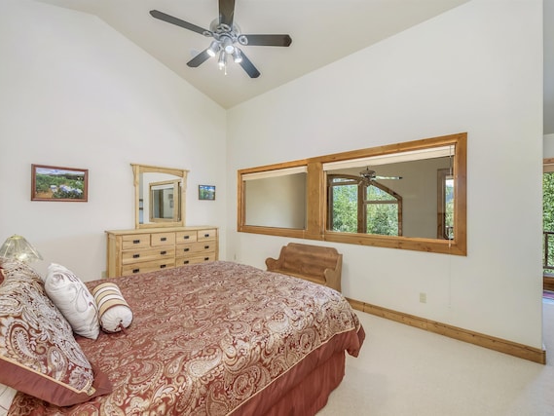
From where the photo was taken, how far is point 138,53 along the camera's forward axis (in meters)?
4.12

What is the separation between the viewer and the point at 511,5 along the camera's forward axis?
2.20 meters

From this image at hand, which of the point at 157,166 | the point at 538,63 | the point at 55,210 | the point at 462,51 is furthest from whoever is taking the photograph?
the point at 157,166

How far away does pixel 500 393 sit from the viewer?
1734 millimetres

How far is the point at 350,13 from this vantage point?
2.78 m

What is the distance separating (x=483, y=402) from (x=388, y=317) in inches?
50.6

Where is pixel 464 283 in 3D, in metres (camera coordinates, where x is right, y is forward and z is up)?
(1.89, 2.46, -0.76)

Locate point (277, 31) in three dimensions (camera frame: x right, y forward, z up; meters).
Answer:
(0.02, 3.17, 2.20)

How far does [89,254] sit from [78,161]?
132 cm

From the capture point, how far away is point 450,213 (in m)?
2.63

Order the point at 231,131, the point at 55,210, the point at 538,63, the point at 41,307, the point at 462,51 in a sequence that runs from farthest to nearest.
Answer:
the point at 231,131 > the point at 55,210 > the point at 462,51 > the point at 538,63 > the point at 41,307

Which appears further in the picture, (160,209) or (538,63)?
(160,209)

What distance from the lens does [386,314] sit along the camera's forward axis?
9.71ft

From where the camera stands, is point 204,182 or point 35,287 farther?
point 204,182

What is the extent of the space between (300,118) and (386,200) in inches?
70.8

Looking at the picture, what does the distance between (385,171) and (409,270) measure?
1232mm

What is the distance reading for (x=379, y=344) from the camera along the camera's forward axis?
240 cm

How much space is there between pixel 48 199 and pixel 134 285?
7.70ft

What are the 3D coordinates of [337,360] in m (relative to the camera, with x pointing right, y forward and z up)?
(0.43, 1.78, -1.08)

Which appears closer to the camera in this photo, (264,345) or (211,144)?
(264,345)

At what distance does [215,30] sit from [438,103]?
2.38 metres

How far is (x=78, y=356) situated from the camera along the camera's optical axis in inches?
39.4

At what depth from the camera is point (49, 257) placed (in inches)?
135
